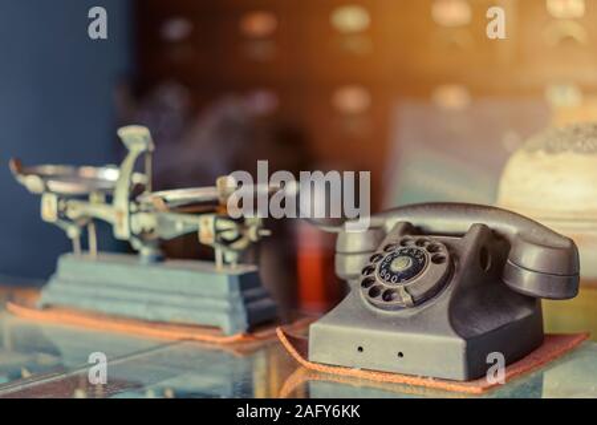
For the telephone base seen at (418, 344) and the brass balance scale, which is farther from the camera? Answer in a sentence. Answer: My answer is the brass balance scale.
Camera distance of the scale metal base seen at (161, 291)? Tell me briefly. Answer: Close to 4.7 feet.
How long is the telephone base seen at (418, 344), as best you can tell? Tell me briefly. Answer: Roughly 0.6 feet at its longest.
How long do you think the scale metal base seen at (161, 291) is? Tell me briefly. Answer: Maybe 0.7 feet.
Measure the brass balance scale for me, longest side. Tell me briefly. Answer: 1.0 feet or so.
